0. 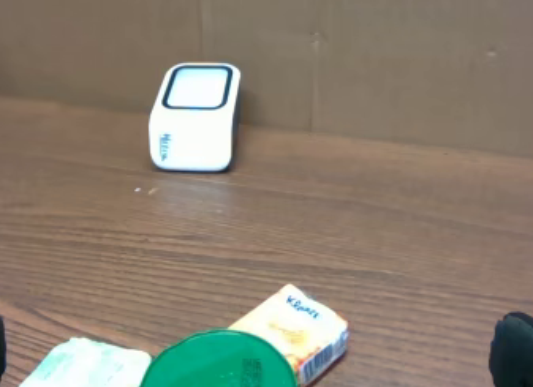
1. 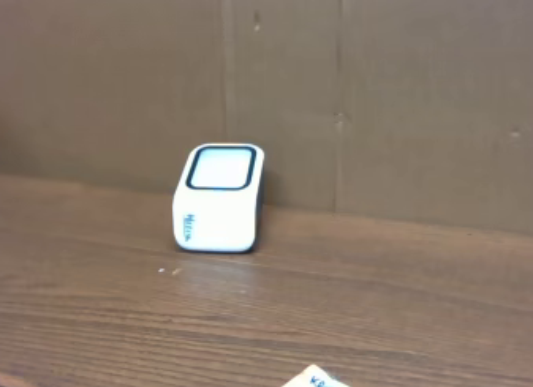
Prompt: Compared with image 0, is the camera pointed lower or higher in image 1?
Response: higher

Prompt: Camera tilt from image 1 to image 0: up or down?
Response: down

